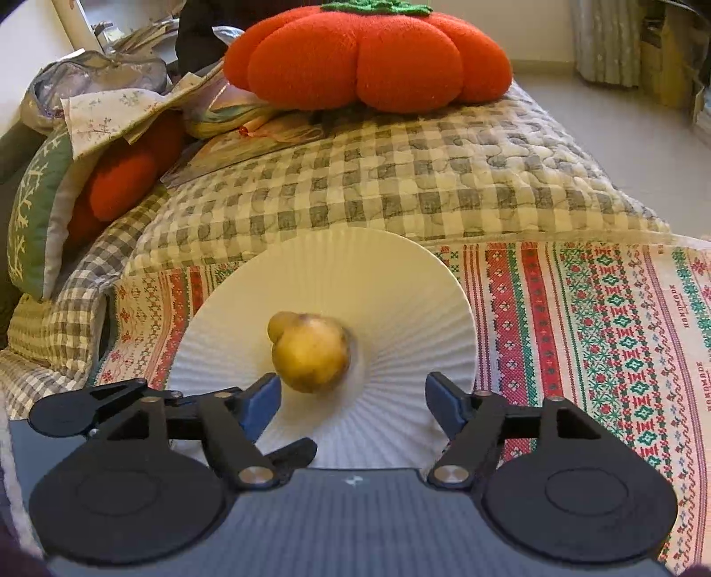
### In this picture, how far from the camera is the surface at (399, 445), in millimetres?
Approximately 161 millimetres.

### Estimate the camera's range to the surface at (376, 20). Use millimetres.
I'd say 257 millimetres.

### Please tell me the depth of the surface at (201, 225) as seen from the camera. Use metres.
Its depth is about 0.306 metres.

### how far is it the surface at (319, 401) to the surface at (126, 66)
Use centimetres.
approx 103.6 centimetres

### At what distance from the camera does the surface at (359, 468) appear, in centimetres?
The surface at (359, 468) sits about 16.0 centimetres away.

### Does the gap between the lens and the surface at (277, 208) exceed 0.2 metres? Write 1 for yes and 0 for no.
1

